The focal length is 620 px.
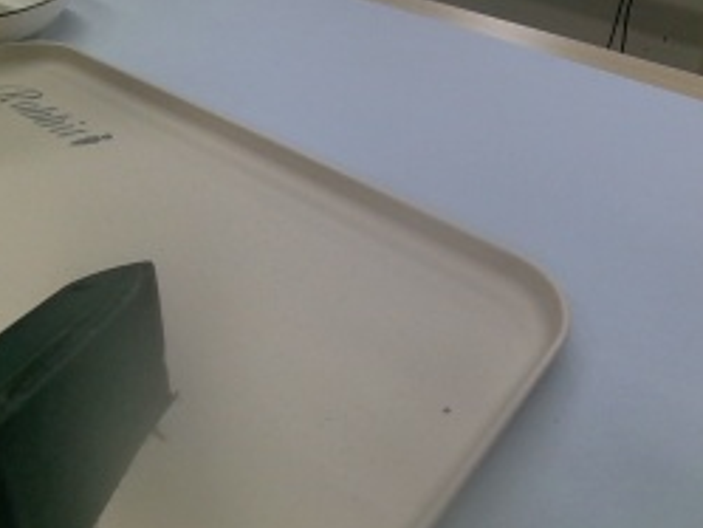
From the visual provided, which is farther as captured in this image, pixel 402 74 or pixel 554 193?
pixel 402 74

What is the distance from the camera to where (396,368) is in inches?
8.13

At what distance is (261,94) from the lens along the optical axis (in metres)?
0.367

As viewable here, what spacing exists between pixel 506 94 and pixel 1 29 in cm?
31.2

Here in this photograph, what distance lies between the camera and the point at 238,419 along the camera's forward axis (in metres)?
0.192

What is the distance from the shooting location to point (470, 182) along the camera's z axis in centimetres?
29.6

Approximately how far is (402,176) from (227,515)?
0.593 ft

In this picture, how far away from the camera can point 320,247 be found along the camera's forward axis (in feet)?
0.835

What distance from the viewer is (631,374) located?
20.6 centimetres

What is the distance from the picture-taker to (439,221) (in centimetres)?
25.4

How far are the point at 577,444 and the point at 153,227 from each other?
0.185 meters

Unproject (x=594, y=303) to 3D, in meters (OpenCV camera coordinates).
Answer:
(0.095, 0.015, 0.232)

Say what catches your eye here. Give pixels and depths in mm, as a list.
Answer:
- tray (300, 328): 220 mm

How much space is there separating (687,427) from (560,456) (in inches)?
1.77

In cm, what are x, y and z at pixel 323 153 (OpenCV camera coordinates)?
(-1.4, -5.7, 31.5)

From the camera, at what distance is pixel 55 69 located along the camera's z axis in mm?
384

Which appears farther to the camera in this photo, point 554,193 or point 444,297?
point 554,193

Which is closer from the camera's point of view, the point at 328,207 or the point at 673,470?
the point at 673,470
